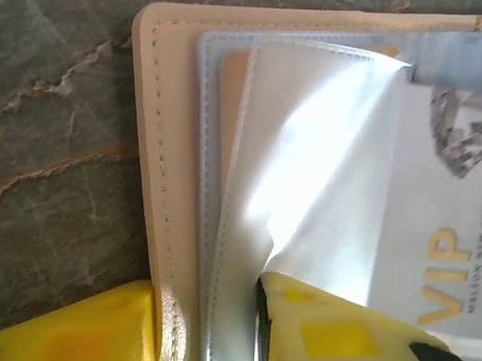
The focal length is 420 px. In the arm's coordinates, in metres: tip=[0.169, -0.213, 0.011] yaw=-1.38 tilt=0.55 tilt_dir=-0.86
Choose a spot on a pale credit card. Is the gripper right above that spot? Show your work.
Pale credit card: at (452, 249)
Spot straight below the gripper: (211, 298)
Offset right in the image ≈ 0.068 m
Offset up in the image ≈ 0.000 m
Image right, in the arm's axes = (cos(yaw), sin(yaw)) = (cos(-1.38), sin(-1.38)) = (0.190, -0.982)
Image up, in the arm's axes = (-sin(yaw), cos(yaw)) = (0.982, 0.190)
Move = offset right × image right + offset up × image up = 0.068 × (0.190, -0.982) + 0.000 × (0.982, 0.190) = (0.013, -0.067) m
New position = tip + move = (0.169, -0.213) + (0.013, -0.067) = (0.182, -0.280) m
Distance to move = √(0.013² + (-0.067)²) = 0.068 m
Lined up (within 0.02 m)? 0.068 ≥ 0.02, so no
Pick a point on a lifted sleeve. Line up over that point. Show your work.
Lifted sleeve: at (320, 162)
Spot straight below the gripper: (211, 298)
Offset right in the image ≈ 0.025 m
Offset up in the image ≈ 0.029 m
Image right, in the arm's axes = (cos(yaw), sin(yaw)) = (cos(-1.38), sin(-1.38)) = (0.190, -0.982)
Image up, in the arm's axes = (-sin(yaw), cos(yaw)) = (0.982, 0.190)
Move = offset right × image right + offset up × image up = 0.025 × (0.190, -0.982) + 0.029 × (0.982, 0.190) = (0.033, -0.019) m
New position = tip + move = (0.169, -0.213) + (0.033, -0.019) = (0.202, -0.232) m
Distance to move = √(0.033² + (-0.019)²) = 0.038 m
Already lined up (within 0.02 m)? 0.038 ≥ 0.02, so no
